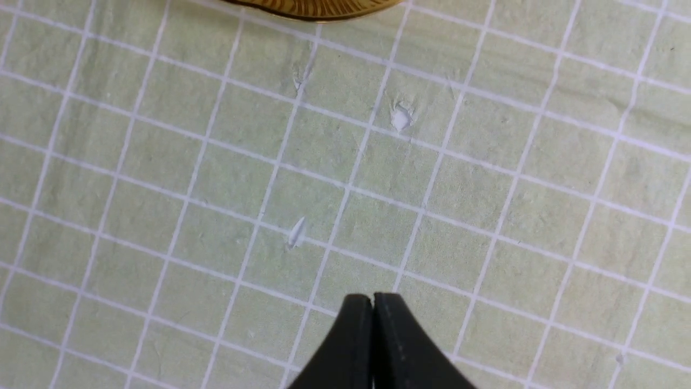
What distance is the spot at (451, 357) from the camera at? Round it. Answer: 31 cm
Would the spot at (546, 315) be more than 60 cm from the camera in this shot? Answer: No
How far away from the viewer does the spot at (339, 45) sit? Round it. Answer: 30 cm
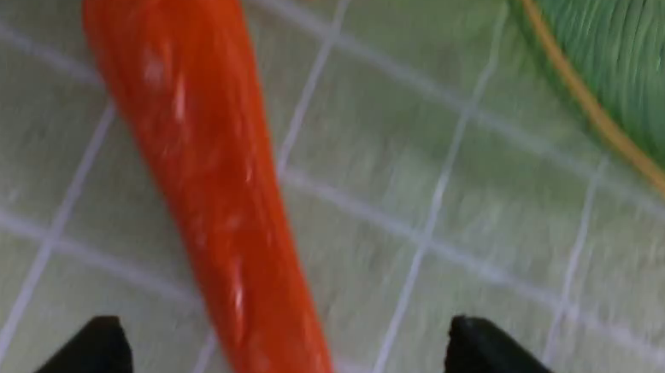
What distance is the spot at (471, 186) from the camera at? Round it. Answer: 23 cm
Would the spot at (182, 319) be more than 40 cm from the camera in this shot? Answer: No
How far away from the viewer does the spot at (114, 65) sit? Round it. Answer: 17 cm
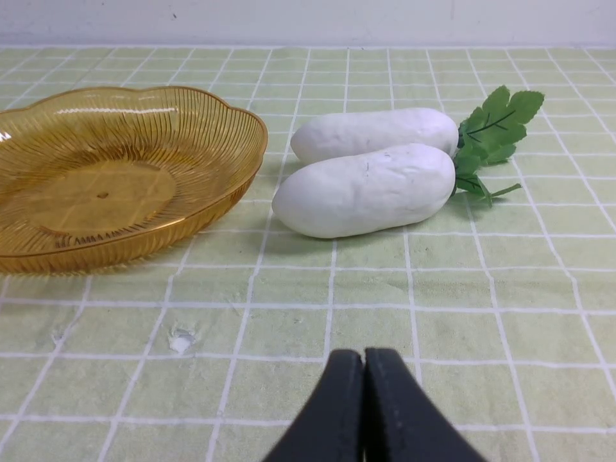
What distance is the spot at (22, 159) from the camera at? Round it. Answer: 47 cm
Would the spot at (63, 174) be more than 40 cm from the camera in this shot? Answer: Yes
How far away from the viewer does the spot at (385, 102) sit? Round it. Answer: 59 cm
